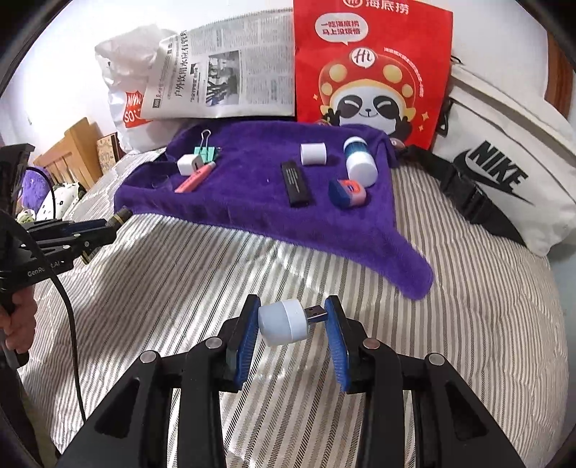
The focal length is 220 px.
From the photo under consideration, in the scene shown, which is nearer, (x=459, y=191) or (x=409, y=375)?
(x=409, y=375)

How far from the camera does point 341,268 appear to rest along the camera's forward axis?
18.6 cm

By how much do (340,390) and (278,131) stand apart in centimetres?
34.7

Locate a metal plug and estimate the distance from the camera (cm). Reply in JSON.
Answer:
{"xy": [286, 322], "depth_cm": 9.9}

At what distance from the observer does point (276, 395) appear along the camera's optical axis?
0.124 m

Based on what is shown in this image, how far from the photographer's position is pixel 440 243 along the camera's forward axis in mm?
201

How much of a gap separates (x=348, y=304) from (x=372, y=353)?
9.8 centimetres

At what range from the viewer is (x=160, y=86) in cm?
26.0

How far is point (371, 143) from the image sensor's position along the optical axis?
27.4 centimetres

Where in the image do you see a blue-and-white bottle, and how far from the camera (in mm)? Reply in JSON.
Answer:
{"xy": [360, 164], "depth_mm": 230}

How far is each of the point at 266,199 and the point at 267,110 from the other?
0.615 feet

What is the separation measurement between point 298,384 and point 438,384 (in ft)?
0.340

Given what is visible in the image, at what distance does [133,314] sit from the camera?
16.0cm

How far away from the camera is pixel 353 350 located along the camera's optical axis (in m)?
0.072

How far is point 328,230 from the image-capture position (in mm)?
177

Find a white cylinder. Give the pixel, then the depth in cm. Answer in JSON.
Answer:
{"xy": [313, 154], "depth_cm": 26.9}

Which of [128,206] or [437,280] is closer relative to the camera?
[437,280]

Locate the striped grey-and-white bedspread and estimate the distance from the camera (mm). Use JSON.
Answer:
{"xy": [468, 324], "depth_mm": 141}

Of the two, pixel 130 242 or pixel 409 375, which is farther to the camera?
pixel 130 242

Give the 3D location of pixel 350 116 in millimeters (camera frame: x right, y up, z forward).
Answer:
(88, 194, 288)

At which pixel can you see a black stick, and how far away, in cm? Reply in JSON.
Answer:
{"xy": [296, 183], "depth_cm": 24.2}

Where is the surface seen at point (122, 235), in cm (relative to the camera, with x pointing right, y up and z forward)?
(-22.2, 1.1, 22.6)
